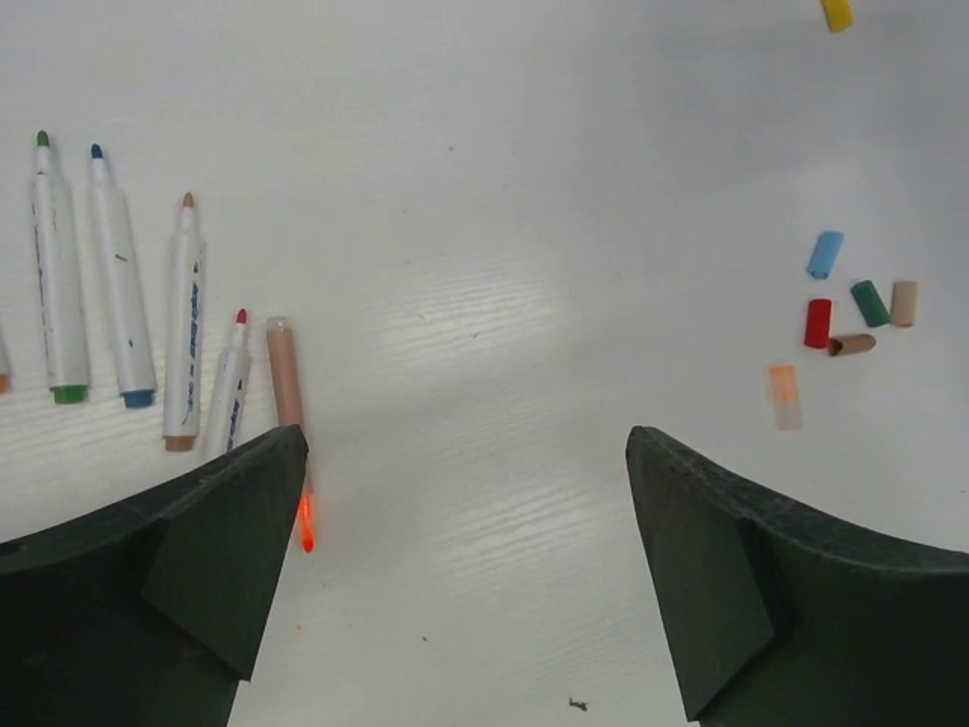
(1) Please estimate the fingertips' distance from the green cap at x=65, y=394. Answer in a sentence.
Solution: It's 0.187 m.
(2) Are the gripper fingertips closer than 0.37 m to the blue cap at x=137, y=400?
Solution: yes
